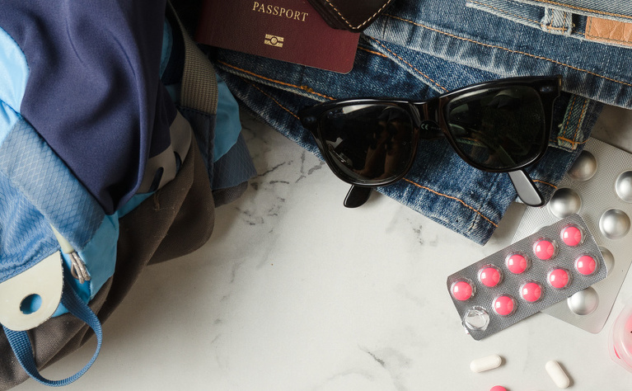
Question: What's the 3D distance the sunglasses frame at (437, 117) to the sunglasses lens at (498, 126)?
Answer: I get 0.03 m.

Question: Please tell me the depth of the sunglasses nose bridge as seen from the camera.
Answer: Roughly 0.41 m from the viewpoint.

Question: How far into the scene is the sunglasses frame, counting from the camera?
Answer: Estimated at 0.40 m.

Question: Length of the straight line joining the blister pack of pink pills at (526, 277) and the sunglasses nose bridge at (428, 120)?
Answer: I'd say 0.11 m.

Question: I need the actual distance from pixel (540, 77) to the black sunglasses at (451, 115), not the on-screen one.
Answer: 0.05 m

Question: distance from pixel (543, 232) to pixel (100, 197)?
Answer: Roughly 0.24 m in a straight line.

